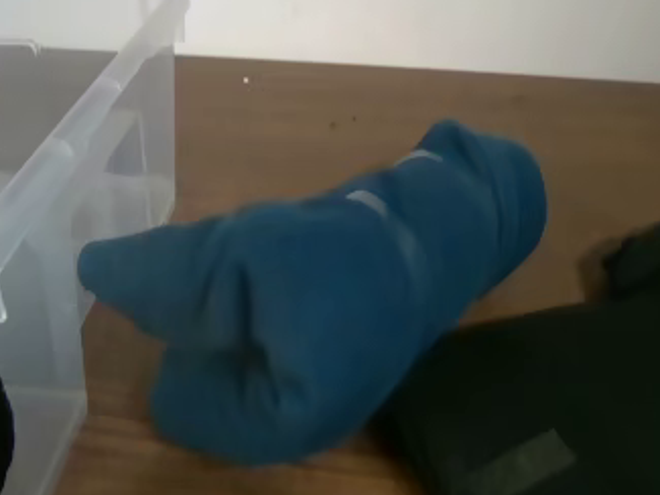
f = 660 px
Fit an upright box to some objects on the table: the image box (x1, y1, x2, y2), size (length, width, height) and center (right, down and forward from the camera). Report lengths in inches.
1. blue cloth: [77, 122, 546, 465], [8.0, 3.8, 4.4], [0.7, 0.9, 11.0] in

